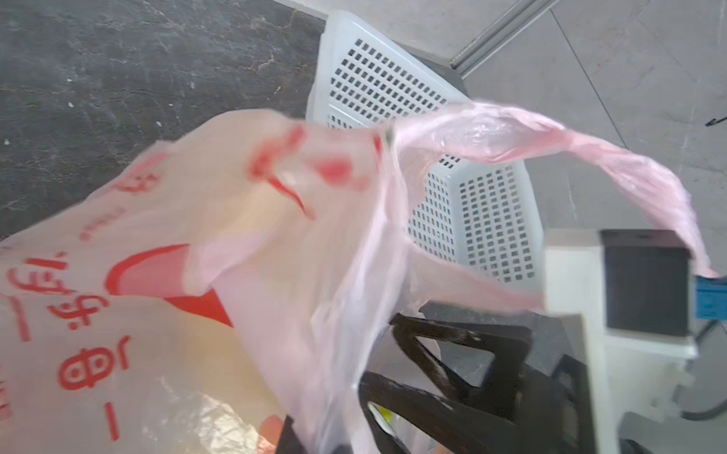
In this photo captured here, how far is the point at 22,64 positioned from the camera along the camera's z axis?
27.7 centimetres

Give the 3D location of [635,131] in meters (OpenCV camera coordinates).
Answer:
(0.450, -0.153, 0.701)

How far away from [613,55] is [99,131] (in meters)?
0.81

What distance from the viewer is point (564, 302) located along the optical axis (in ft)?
0.48

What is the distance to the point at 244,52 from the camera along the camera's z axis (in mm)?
450

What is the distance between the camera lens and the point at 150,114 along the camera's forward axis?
0.34 meters

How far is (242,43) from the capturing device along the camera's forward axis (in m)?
0.45

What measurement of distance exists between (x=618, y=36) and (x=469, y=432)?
780 mm

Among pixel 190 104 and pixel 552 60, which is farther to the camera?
pixel 552 60

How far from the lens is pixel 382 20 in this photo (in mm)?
683

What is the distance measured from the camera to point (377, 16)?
671 mm

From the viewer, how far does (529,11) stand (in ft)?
2.58

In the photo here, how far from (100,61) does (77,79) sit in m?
0.03

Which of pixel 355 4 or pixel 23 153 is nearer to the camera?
pixel 23 153

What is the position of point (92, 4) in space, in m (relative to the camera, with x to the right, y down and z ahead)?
(-0.271, -0.209, 0.335)

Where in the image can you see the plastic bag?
(124, 323)

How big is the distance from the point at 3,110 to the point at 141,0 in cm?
19.1

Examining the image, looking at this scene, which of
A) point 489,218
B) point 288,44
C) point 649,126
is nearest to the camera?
point 288,44
